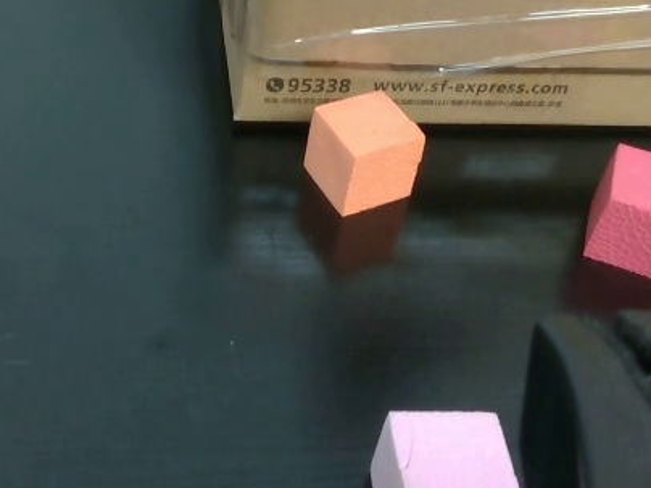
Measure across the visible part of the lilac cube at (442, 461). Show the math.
Real size: about 4.5 cm
Edges: (371, 461), (511, 461)
Size in the image = 511 - 371 = 140 px
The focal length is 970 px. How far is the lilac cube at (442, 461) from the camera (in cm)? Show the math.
Distance from the camera = focal length * real size / size in the image = 970 * 4.5 / 140 = 31.2 cm
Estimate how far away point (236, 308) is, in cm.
38.4
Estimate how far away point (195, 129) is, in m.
0.47
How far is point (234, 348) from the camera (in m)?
0.37
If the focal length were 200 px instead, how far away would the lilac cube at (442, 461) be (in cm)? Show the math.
Distance from the camera = focal length * real size / size in the image = 200 * 4.5 / 140 = 6.4 cm
